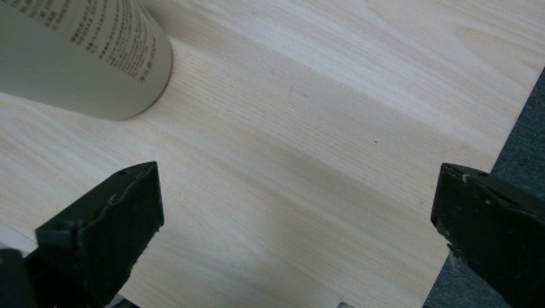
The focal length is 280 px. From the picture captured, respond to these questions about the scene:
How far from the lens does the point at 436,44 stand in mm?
175

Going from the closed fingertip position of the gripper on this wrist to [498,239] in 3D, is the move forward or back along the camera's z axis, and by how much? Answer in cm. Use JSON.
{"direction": "back", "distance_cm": 4.6}

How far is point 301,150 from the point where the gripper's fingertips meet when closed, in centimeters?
6.6

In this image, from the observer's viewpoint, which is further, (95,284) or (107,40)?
(107,40)

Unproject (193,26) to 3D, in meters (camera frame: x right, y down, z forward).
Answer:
(-0.053, -0.087, 0.189)

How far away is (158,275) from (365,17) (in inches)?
8.41

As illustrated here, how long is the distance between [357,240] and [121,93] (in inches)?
6.42

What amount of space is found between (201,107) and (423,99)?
142mm

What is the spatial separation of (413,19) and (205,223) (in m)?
0.187

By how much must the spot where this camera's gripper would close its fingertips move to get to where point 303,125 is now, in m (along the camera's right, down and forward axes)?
(0.011, -0.025, 0.066)

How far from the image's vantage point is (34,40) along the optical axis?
10.1 centimetres

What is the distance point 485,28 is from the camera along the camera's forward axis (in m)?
0.174

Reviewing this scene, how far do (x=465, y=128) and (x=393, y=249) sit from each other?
0.283 ft

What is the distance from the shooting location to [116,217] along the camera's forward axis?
6.7 centimetres

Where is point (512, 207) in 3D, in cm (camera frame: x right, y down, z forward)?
(5.4, 1.2, 6.3)

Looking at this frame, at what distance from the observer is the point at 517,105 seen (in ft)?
0.554

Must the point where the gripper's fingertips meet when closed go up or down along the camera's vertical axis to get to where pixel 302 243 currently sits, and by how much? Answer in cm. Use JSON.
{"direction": "down", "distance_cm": 4.9}

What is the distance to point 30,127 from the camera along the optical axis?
19.3cm

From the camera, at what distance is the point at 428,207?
0.553ft

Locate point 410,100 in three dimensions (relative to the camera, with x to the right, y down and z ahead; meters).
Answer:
(0.087, -0.033, 0.174)

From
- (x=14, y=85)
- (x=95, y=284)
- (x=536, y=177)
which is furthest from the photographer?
(x=536, y=177)

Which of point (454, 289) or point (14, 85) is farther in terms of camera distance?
point (454, 289)

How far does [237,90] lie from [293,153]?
0.055m

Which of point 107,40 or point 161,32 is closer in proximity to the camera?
point 107,40

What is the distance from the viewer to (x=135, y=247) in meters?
0.076

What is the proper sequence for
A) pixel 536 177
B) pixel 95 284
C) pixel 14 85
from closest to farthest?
pixel 95 284 < pixel 14 85 < pixel 536 177

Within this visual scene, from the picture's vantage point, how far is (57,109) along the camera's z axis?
0.632 feet
